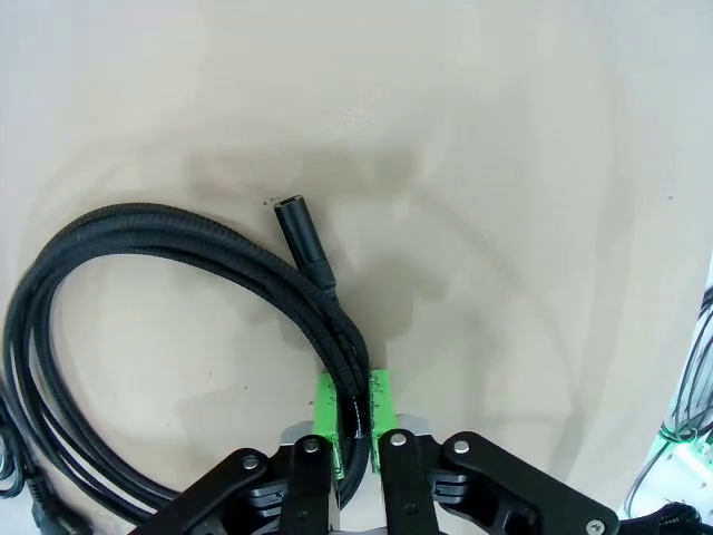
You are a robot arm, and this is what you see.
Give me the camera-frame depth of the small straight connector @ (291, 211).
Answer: 12.7 centimetres
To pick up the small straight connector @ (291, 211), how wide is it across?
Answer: 1.0 centimetres
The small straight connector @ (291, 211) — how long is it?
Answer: 3.3 centimetres
